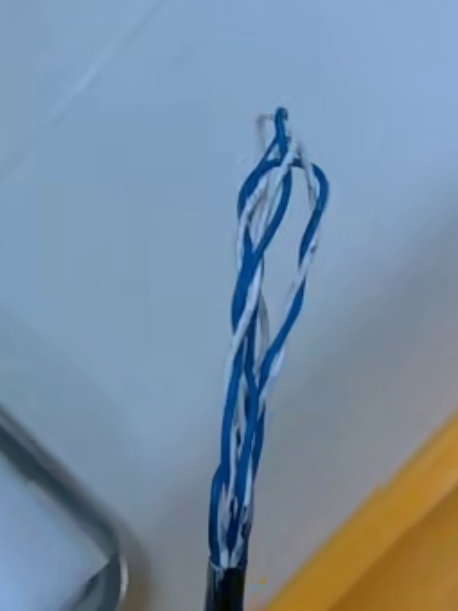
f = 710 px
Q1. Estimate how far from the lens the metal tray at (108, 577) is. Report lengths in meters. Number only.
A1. 0.284

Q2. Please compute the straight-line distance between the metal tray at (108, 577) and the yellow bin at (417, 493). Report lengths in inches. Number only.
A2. 5.2

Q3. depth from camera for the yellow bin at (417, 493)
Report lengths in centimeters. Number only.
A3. 25.6

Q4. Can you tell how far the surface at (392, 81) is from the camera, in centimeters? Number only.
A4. 33.1

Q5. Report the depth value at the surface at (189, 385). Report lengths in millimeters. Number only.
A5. 324

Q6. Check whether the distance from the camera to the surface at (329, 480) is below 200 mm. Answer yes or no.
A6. no

